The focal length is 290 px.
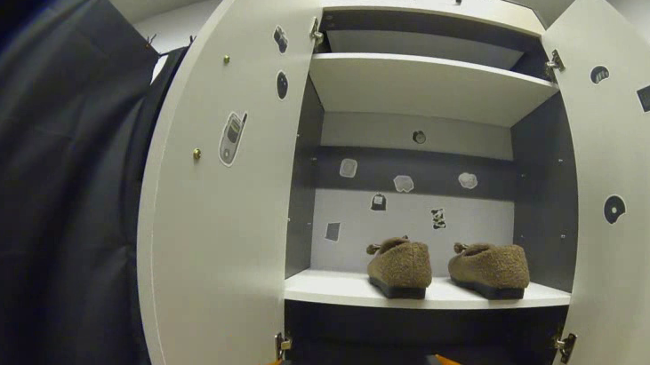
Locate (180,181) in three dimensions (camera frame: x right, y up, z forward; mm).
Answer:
(-101, 5, 183)

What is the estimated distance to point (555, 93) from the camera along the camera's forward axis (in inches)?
16.93

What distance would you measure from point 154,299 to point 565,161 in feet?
2.15

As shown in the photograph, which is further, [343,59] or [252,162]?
[343,59]

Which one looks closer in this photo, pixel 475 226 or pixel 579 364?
pixel 579 364

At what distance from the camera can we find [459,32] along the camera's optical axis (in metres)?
0.54

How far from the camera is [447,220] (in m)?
0.66

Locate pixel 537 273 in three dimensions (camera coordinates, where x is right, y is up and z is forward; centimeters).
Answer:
(46.5, -20.7, 46.5)

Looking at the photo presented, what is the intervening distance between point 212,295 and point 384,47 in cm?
72.9

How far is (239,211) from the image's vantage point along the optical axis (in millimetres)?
277

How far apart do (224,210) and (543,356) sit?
64.9cm

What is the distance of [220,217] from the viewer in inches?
9.49

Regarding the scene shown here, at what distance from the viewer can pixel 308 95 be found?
0.57 meters

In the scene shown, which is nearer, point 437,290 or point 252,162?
point 252,162

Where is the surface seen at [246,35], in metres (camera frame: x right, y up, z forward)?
(-0.081, 0.170, 0.244)

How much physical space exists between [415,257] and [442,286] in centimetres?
15.1

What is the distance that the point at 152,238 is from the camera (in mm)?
153

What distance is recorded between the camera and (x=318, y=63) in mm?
515

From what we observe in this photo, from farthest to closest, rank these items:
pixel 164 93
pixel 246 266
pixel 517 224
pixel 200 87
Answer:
1. pixel 164 93
2. pixel 517 224
3. pixel 246 266
4. pixel 200 87

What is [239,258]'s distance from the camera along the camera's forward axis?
0.28m

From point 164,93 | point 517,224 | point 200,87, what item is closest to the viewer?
point 200,87

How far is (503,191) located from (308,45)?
2.034 feet

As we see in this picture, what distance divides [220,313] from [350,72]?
521mm
